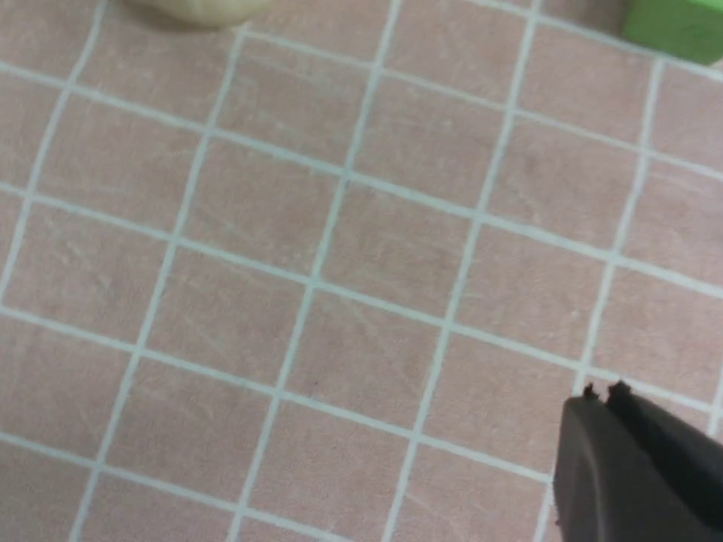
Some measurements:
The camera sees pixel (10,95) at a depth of 232 mm.
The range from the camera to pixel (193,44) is 241 mm.
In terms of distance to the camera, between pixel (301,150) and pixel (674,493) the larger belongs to pixel (301,150).
